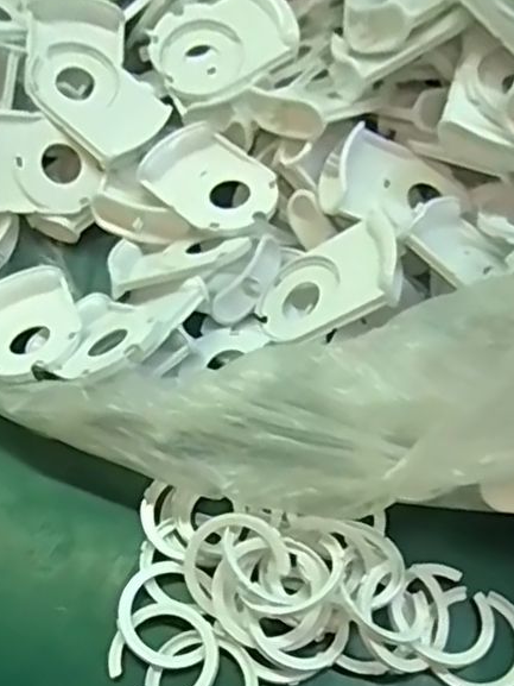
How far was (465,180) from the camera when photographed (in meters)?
0.45

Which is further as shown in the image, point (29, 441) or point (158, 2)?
point (158, 2)

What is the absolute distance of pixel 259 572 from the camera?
1.096 feet

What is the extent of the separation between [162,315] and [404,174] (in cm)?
15.6

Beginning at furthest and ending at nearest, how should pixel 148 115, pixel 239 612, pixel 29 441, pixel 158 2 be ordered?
pixel 158 2, pixel 148 115, pixel 29 441, pixel 239 612

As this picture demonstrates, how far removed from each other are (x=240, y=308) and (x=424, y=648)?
208 millimetres

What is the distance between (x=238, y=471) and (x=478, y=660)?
0.15 meters

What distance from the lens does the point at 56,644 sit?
1.047ft

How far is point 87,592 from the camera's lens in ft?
1.10

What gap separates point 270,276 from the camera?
0.43m

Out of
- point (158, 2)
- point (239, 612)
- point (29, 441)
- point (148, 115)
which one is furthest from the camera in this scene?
point (158, 2)

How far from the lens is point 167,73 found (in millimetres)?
490

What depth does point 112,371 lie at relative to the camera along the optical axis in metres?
0.35

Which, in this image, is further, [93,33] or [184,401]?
[93,33]

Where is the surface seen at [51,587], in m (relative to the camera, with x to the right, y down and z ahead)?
(-0.101, 0.120, 0.338)

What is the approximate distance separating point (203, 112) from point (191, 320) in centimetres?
13.5

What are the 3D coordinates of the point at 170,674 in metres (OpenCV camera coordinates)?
(-0.040, 0.152, 0.311)

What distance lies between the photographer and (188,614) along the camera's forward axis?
32.3 cm

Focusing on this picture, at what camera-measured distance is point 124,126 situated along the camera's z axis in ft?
1.53

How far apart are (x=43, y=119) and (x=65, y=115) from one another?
0.047 ft

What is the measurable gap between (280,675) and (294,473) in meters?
0.09

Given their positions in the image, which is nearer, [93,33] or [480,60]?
[480,60]

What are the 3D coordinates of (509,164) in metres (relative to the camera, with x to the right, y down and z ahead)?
(0.127, -0.085, 0.406)
